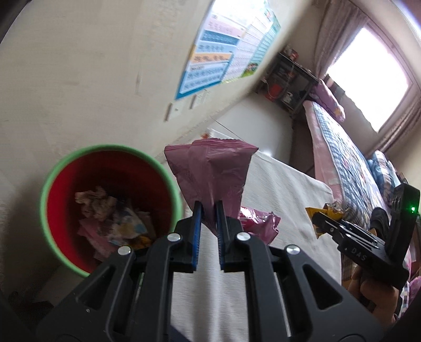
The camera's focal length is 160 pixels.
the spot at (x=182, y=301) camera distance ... 7.0 in
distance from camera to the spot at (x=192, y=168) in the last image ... 4.5 in
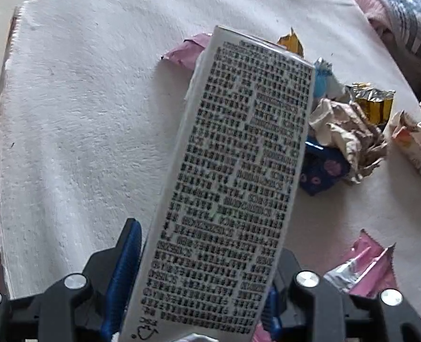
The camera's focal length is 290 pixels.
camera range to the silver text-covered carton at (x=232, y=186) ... 3.1 in
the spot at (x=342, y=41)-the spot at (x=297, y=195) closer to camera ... the spot at (x=297, y=195)
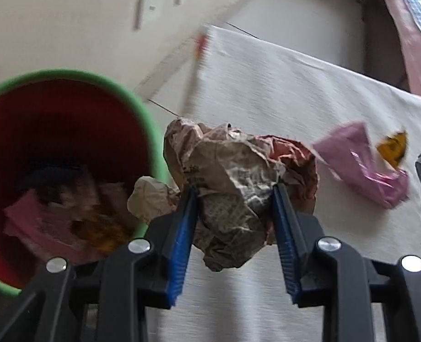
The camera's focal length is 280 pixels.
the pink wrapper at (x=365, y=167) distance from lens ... 11.7 in
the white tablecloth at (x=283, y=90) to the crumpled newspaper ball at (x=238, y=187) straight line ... 12.0 in
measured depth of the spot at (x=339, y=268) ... 2.7 in
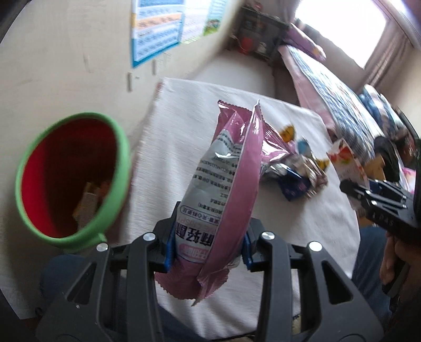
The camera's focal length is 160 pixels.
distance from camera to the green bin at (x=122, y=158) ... 8.0 in
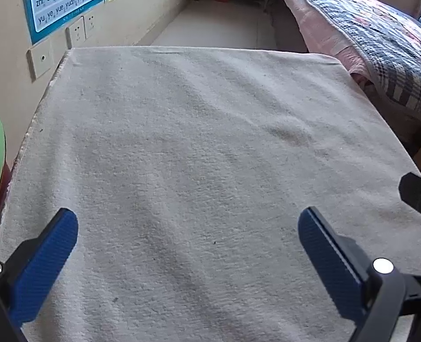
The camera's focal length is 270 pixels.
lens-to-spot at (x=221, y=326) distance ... 7.3 in
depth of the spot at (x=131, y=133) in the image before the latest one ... 27.8 in
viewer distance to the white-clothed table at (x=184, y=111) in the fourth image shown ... 12.8 in
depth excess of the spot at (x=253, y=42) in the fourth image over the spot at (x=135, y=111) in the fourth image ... 43.1 in
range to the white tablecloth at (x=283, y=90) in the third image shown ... 14.8 in
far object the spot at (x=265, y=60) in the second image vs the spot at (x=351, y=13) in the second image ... the spot at (x=351, y=13) in the second image
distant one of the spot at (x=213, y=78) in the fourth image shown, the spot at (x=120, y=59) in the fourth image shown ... the spot at (x=213, y=78) in the fourth image shown
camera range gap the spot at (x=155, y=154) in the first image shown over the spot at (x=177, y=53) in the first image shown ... 14.0 in
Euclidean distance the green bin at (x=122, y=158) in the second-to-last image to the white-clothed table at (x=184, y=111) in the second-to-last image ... 6.9 in
